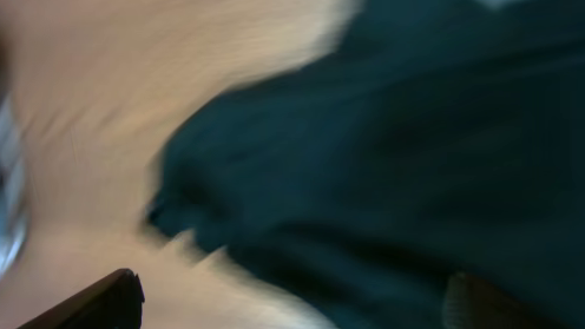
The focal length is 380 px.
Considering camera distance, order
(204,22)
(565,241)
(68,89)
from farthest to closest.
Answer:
1. (68,89)
2. (204,22)
3. (565,241)

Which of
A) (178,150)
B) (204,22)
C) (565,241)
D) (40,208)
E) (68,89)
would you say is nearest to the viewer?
(565,241)

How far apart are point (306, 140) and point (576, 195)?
0.598ft

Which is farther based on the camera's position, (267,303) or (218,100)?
(267,303)

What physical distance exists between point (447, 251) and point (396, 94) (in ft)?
0.389

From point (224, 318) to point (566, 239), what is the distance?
0.923 feet

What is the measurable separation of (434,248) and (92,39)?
1.134 feet

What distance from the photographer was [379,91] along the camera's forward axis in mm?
270

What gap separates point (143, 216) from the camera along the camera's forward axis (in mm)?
368

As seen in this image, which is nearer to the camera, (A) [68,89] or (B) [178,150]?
(B) [178,150]

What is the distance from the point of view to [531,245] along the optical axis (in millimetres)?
258

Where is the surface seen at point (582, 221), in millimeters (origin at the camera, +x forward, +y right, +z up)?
(244, 186, -36)

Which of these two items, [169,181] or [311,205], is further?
[169,181]

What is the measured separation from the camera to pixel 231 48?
30.4 centimetres

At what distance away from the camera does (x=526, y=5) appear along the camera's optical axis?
23.1 centimetres

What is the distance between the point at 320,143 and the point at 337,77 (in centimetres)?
5.1

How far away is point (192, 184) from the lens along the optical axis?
339 millimetres

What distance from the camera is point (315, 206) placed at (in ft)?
0.993

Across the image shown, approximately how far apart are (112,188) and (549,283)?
37.2 cm

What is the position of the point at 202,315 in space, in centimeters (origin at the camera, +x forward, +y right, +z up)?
(36.7, -8.5, -14.3)

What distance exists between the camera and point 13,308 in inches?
18.32

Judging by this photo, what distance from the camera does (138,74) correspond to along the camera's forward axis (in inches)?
13.34

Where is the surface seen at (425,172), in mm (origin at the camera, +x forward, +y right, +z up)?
(272, 94, -6)
